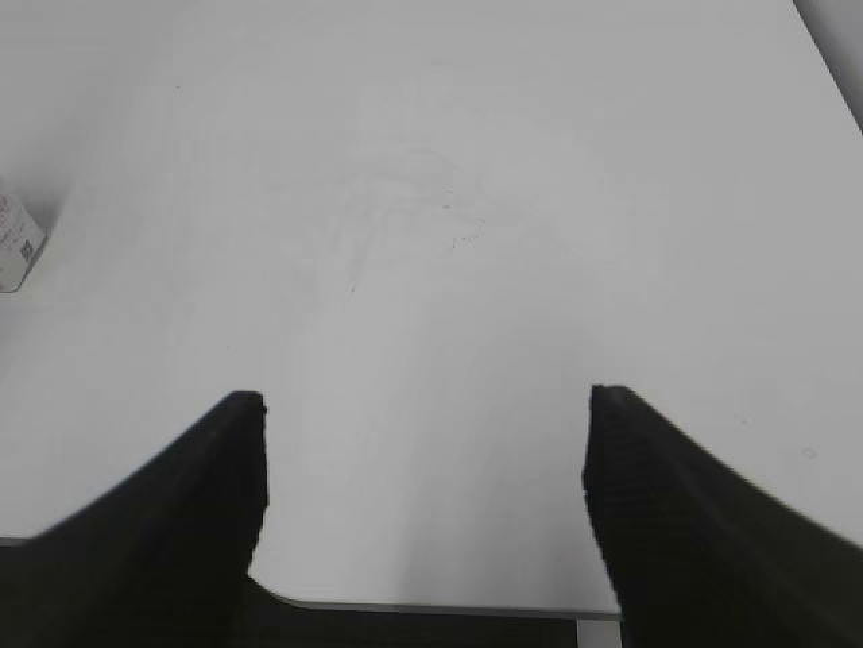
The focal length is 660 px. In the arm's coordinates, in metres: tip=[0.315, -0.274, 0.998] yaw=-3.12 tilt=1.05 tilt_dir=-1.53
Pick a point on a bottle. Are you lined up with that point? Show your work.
Bottle: at (16, 239)
Where the gripper would land, going straight down: below the image
Gap right in the image ≈ -0.266 m
Gap up in the image ≈ 0.238 m
Image right, in the arm's axes = (cos(yaw), sin(yaw)) = (cos(-3.12), sin(-3.12)) = (-1.000, -0.022)
Image up, in the arm's axes = (-sin(yaw), cos(yaw)) = (0.022, -1.000)
Move = gap right * image right + gap up * image up = -0.266 * (-1.000, -0.022) + 0.238 * (0.022, -1.000) = (0.271, -0.232) m
Target = tip + move = (0.315, -0.274) + (0.271, -0.232) = (0.586, -0.506) m
Length of the move = sqrt(0.271^2 + (-0.232)^2) = 0.357 m
Lined up (within 0.02 m)? 0.357 >= 0.02, so no
